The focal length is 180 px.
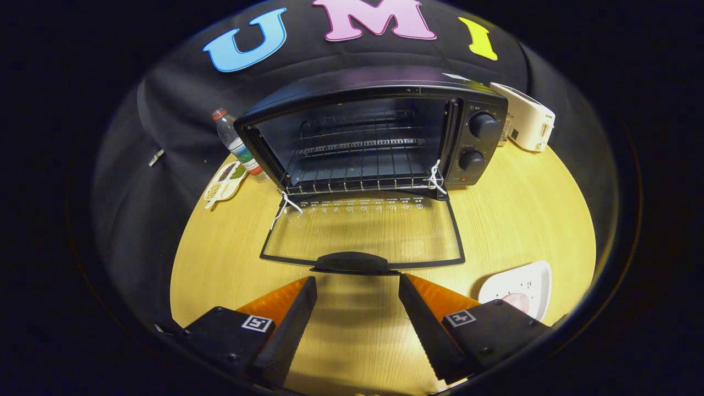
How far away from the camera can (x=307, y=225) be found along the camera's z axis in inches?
10.92

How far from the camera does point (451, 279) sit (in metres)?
0.190

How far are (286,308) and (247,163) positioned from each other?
0.356m

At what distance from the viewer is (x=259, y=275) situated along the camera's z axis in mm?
232

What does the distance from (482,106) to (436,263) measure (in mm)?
230

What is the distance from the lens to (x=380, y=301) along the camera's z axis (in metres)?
0.190

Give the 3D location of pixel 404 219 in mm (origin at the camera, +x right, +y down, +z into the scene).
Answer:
(71, 32, 260)

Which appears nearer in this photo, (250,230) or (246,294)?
(246,294)

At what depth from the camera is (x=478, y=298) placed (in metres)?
0.153

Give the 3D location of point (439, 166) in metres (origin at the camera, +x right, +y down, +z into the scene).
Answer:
(0.112, -0.053, 0.218)

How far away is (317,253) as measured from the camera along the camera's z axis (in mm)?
245

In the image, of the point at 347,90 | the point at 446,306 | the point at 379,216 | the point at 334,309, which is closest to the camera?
the point at 446,306

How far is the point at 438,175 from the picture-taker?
0.735 feet

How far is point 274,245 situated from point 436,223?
10.23 inches

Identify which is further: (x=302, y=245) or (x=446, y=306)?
(x=302, y=245)

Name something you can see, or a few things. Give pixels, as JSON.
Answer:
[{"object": "toaster oven", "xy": [379, 132]}, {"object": "desk", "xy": [522, 220]}, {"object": "plate", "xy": [520, 289]}]

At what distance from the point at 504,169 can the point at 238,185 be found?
0.628m

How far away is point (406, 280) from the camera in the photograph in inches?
4.99
